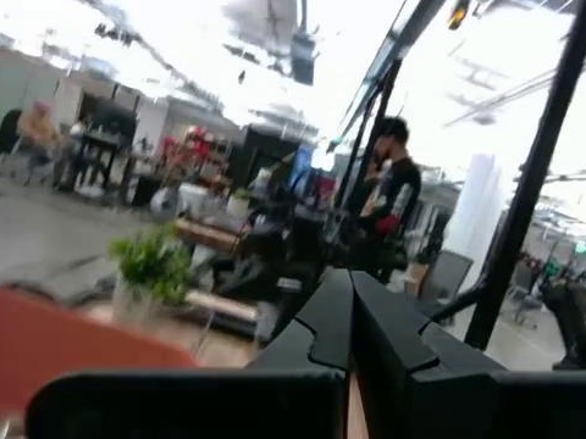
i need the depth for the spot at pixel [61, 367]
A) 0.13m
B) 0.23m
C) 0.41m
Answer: C
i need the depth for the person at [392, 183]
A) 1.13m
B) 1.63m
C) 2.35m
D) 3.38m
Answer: C
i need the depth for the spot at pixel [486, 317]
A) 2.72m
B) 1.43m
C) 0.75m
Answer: C
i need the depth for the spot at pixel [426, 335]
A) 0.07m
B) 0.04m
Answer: A
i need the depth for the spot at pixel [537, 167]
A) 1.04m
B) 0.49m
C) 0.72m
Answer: C
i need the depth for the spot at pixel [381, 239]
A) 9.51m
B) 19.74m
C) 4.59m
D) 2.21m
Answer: D
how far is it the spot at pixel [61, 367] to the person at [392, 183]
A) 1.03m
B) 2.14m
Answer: B
